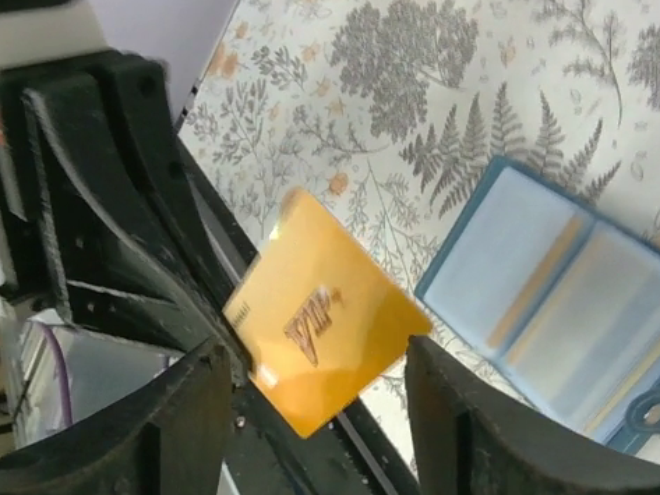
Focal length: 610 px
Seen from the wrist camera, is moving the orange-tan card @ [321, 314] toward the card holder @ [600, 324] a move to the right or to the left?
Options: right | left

right

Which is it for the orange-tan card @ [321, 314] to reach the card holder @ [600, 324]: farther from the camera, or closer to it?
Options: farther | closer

farther

